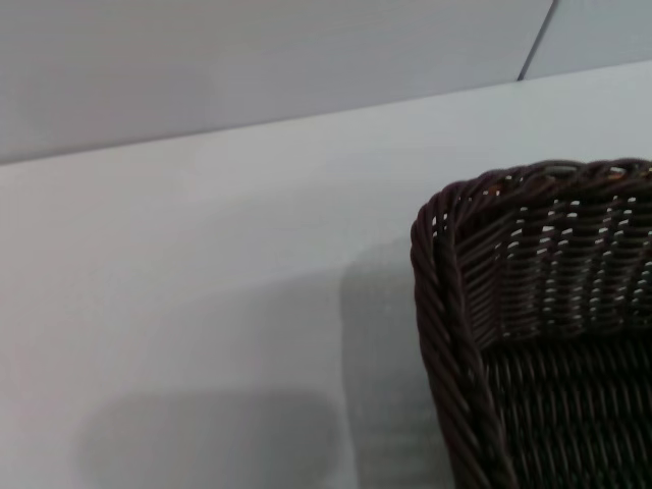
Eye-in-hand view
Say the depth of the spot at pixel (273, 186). 38.9 cm
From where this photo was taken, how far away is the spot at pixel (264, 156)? 39.9 cm
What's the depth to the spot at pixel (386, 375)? 32.2 cm
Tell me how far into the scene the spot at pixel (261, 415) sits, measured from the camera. 30.6 cm
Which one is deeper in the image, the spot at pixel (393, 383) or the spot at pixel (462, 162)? the spot at pixel (462, 162)
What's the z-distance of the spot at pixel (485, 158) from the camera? 41.6 cm
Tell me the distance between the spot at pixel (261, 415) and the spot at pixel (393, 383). 6.9 cm
